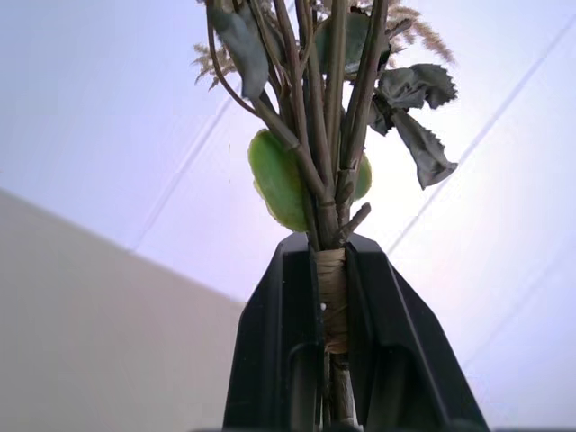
1. I'd like to know the distance between the spot at pixel [347, 137] and the spot at pixel [402, 206]. [m]
0.591 meters
2. Which of the two, the spot at pixel [3, 187] or the spot at pixel [402, 206], is further from the camera?
The spot at pixel [402, 206]
3. Please compute the straight-line distance between the spot at pixel [281, 256] and the spot at pixel [517, 14]. [m]
0.678 meters
